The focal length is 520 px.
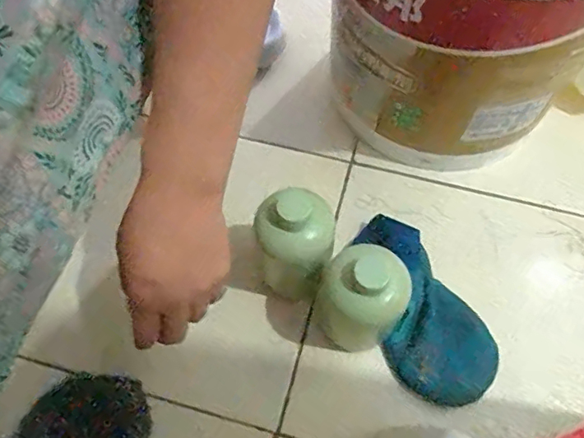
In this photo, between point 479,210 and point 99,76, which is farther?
point 479,210

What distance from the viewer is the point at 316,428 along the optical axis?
0.490m

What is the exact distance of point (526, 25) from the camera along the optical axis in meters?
0.378

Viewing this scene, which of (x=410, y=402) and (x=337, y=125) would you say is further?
(x=337, y=125)

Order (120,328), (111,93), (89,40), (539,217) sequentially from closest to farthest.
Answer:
(89,40) → (111,93) → (120,328) → (539,217)

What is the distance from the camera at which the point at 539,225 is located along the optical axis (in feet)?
1.847

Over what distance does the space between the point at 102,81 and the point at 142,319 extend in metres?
0.165

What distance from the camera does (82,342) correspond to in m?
0.494

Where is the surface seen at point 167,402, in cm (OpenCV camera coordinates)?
(-11.7, 17.2, 49.2)

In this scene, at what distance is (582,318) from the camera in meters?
0.522

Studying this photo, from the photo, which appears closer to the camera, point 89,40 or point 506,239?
point 89,40

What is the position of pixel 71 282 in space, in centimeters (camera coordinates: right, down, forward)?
(-21.6, 6.2, 51.2)

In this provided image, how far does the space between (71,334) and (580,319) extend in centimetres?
49.5

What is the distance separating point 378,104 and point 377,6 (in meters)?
0.116

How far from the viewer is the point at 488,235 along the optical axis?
0.561 m

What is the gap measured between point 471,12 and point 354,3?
113 millimetres

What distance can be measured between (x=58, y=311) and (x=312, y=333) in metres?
0.244

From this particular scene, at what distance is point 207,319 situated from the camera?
1.733 feet

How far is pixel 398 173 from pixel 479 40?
21.3cm

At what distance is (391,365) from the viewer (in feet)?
1.652

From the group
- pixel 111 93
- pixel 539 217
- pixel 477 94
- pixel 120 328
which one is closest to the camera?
pixel 111 93

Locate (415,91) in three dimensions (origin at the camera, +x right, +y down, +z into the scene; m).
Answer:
(0.111, -0.114, 0.471)

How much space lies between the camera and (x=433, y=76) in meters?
0.447
